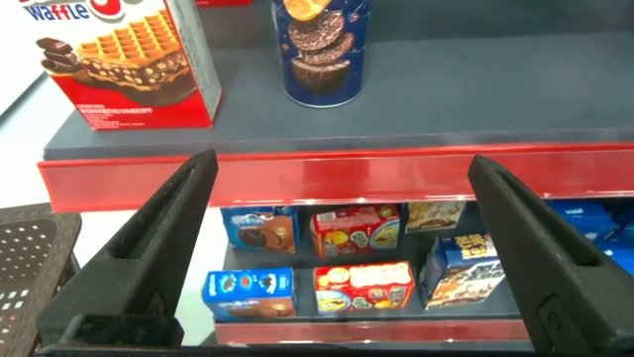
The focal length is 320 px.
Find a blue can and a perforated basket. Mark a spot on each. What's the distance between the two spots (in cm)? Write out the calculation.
Blue can: pixel (320, 25), depth ≈ 21.1 cm
Perforated basket: pixel (38, 232), depth ≈ 27.9 cm
Offset across the image ≈ 28.6 cm
Depth offset = 27.9 − 21.1 = 6.8 cm
Distance = √(offset across the image² + depth offset²) = √(28.6² + 6.8²) = 29.4 cm
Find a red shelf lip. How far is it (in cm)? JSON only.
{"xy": [443, 330], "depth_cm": 52.8}
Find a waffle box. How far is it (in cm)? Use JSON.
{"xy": [124, 59], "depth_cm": 20.7}
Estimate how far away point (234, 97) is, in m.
0.272
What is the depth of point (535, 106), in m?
0.245
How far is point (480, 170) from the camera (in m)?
0.116
